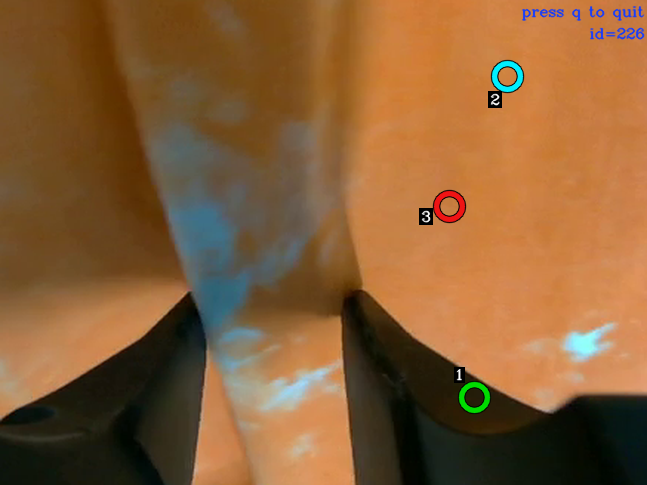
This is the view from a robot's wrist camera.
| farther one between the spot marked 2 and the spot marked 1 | the spot marked 2 |
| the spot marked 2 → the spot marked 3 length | 33 millimeters |
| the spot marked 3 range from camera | 138 millimeters |
